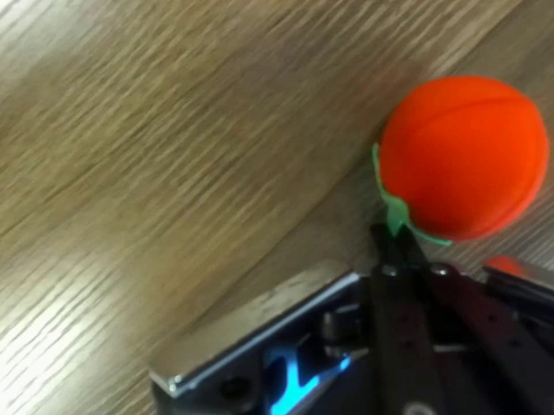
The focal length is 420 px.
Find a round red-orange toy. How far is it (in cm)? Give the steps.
Location: (465, 143)
Opposite edges: (429, 234), (495, 80)
Apparent size = √((495 − 429)² + (234 − 80)²) = 168 px
True size ≈ 5.7 cm
Distance = focal length × true size ÷ apparent size = 420 × 5.7 ÷ 168 = 14.2 cm
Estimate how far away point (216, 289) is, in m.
0.173
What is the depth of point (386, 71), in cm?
15.1
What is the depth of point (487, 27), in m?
0.152
